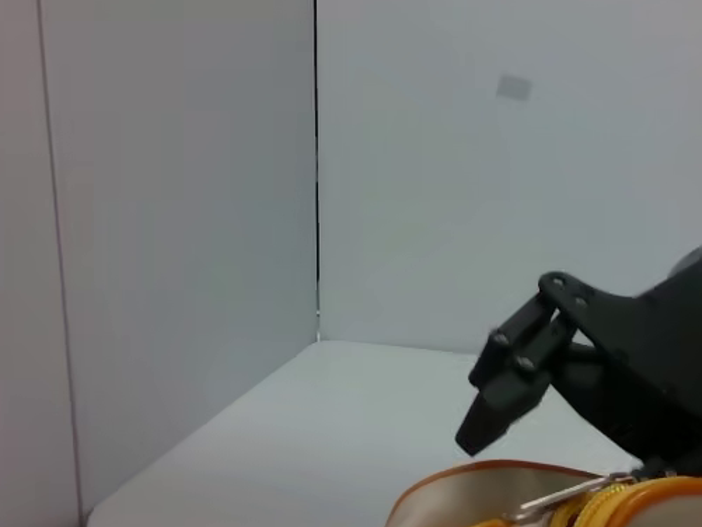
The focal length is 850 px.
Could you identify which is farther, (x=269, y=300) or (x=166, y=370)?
(x=269, y=300)

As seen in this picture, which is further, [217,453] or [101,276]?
[217,453]

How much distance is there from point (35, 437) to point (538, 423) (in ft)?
1.240

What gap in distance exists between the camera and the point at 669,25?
2.409ft

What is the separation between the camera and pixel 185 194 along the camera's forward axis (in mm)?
630

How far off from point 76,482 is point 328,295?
0.397m

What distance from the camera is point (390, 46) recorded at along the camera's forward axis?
81.1 centimetres

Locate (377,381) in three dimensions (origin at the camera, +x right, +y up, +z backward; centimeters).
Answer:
(2.4, -10.7, -77.0)

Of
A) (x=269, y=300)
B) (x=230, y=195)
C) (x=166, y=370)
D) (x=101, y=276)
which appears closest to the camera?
(x=101, y=276)

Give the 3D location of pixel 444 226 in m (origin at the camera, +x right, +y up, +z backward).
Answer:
(0.091, 0.036, -0.831)

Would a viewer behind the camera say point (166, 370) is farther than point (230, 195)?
No

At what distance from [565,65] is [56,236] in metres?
0.477

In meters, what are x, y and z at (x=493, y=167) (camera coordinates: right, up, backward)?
(0.135, 0.091, -0.805)

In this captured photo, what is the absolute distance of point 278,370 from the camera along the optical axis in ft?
2.625

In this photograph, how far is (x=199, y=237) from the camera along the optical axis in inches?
25.65

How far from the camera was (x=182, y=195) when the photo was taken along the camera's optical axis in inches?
24.64

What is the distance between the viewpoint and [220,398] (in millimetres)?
699

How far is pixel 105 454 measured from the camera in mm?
558

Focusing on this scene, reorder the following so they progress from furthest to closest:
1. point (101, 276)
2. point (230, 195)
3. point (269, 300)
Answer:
point (269, 300) → point (230, 195) → point (101, 276)

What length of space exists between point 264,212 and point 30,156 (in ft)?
0.971

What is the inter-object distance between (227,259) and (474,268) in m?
0.258

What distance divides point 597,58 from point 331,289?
339mm

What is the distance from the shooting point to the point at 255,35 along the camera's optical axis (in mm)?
717
